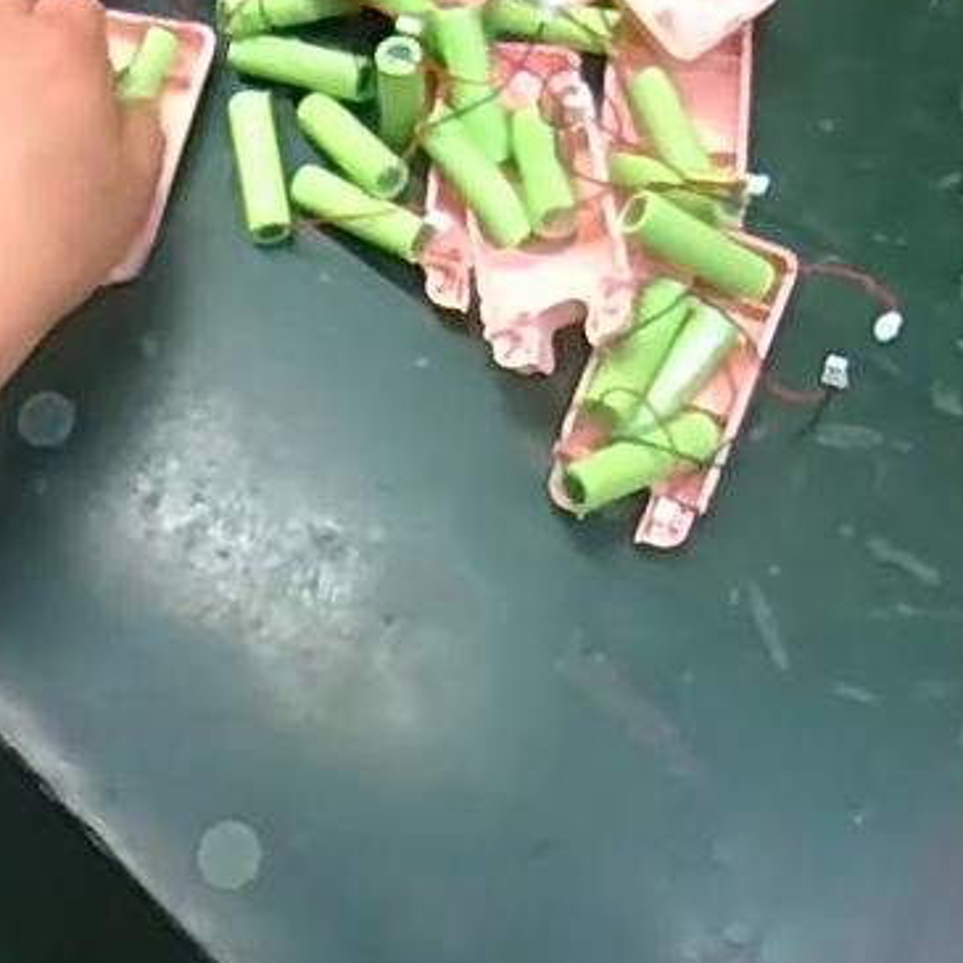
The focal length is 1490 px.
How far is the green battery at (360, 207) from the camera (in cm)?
46.2
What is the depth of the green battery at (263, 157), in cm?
48.4
